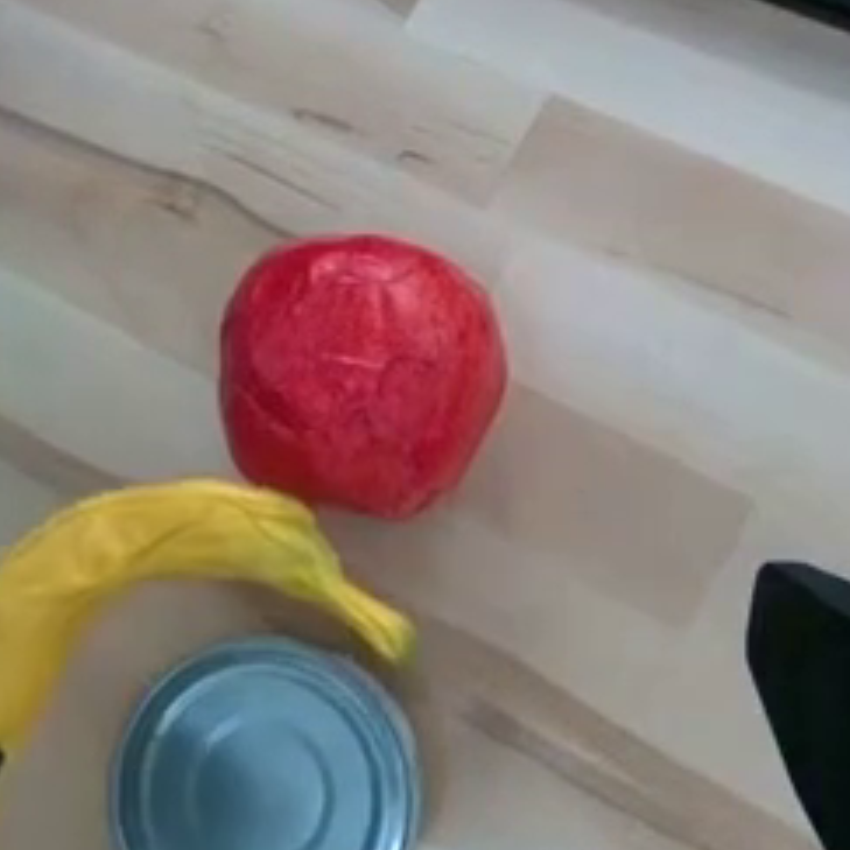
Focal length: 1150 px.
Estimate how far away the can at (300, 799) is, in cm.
31.7
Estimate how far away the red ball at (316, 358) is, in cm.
29.6
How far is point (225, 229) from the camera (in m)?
0.378
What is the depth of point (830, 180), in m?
0.333
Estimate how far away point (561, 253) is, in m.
0.349
